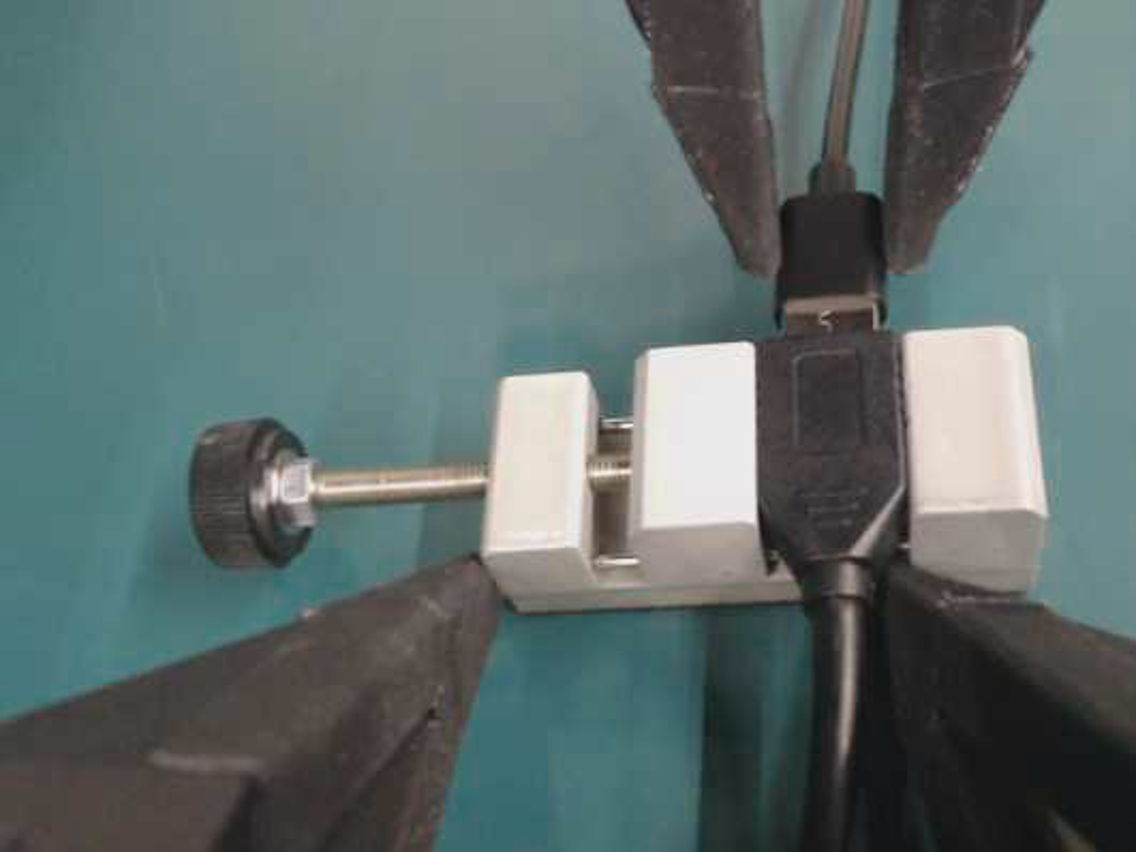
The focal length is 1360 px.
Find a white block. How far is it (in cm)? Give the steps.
Pixel: (976, 482)
Edge pixels: (909, 462), (1041, 457)
Span in pixels = sqrt((1041 - 909)**2 + (462 - 457)**2) = 132 px
True span ~ 1.5 cm
Distance = focal length * true span / span in pixels = 1360 * 1.5 / 132 = 15.5 cm
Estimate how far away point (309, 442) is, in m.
0.19
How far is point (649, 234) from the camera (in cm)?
19.4
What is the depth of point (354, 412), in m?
0.19
